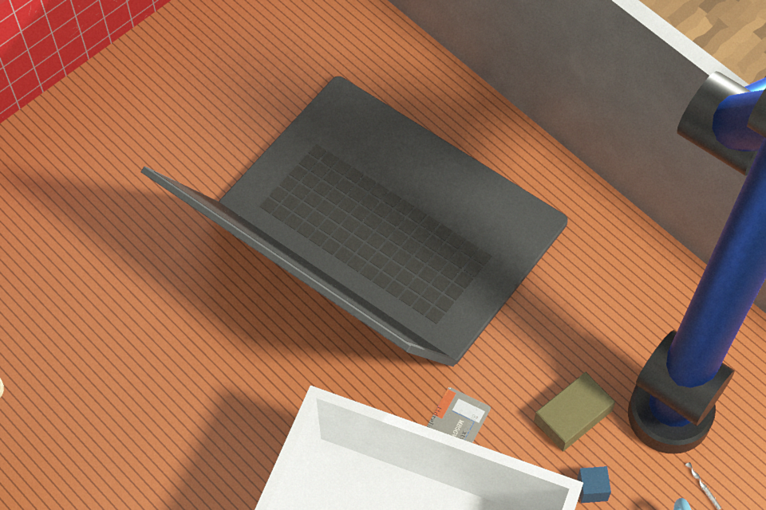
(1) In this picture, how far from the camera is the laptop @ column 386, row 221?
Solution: approx. 1.80 metres
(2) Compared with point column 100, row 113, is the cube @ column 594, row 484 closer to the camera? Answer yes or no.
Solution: yes
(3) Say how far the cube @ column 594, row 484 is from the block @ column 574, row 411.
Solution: approx. 0.09 metres
